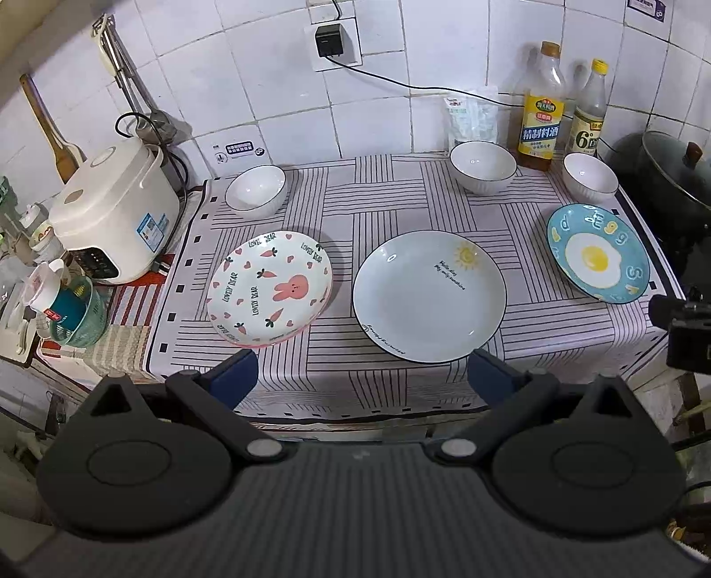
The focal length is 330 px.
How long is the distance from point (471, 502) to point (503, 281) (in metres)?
0.401

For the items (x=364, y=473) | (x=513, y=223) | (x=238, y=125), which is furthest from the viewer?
(x=238, y=125)

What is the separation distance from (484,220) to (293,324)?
1.113 ft

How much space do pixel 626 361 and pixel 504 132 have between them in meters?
0.506

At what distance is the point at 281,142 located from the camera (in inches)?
24.68

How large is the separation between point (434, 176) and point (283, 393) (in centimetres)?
45.3

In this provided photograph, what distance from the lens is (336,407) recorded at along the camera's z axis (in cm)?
50.2

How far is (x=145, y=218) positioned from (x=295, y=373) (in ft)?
1.283

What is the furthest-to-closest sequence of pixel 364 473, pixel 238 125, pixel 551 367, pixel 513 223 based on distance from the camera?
1. pixel 238 125
2. pixel 513 223
3. pixel 551 367
4. pixel 364 473

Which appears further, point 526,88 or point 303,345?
point 526,88

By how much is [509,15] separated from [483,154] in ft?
0.894

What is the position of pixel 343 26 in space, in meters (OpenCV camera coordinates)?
(-0.026, -0.405, 0.429)

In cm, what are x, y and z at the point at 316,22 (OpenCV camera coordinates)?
(-7.1, -41.3, 42.6)

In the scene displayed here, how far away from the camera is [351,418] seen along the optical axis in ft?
1.808

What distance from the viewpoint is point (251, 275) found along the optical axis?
51.0 centimetres

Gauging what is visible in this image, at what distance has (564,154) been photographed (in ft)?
1.860

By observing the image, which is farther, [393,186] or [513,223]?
[393,186]

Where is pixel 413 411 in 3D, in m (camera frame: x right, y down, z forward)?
(0.091, 0.229, 0.530)

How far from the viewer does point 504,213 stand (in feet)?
1.700

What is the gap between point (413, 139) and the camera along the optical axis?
0.626 m

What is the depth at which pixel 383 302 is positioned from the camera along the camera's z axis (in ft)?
1.450

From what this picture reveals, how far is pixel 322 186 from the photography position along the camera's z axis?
24.16 inches

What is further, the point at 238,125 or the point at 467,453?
the point at 238,125
